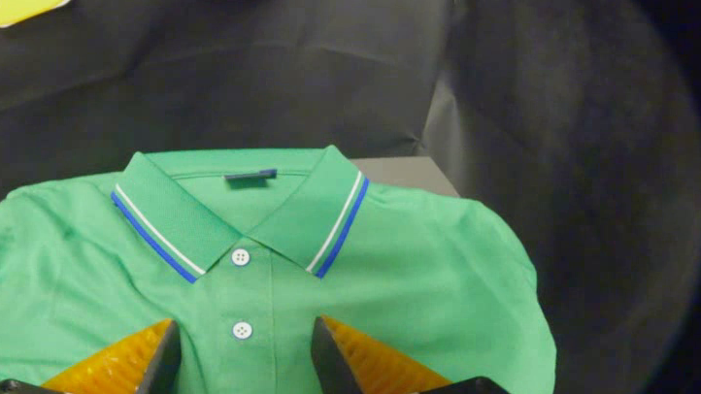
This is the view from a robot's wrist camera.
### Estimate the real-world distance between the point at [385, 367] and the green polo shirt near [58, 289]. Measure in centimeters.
15.5cm

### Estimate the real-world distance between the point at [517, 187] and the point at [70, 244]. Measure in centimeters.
57.8cm

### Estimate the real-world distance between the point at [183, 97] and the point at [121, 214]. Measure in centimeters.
42.0cm

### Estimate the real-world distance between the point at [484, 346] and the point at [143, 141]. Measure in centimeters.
61.7cm

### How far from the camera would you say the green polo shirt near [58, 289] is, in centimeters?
9.6cm

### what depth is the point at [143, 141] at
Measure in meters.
0.487m

